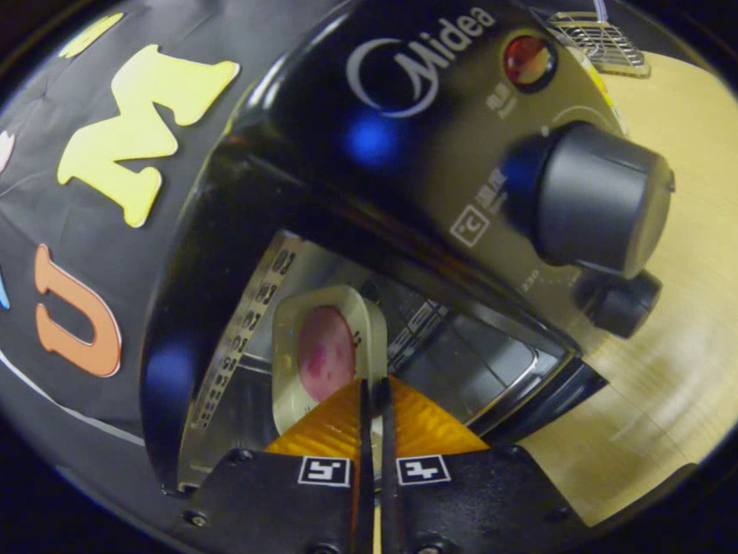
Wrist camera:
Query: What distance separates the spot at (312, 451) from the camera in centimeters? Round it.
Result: 8
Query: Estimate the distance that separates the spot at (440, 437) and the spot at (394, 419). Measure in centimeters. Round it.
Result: 2
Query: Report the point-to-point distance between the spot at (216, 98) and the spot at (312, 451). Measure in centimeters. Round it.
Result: 47
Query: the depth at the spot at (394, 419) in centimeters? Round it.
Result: 10
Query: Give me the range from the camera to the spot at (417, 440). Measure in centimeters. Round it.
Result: 9
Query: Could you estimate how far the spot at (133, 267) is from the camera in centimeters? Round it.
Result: 30
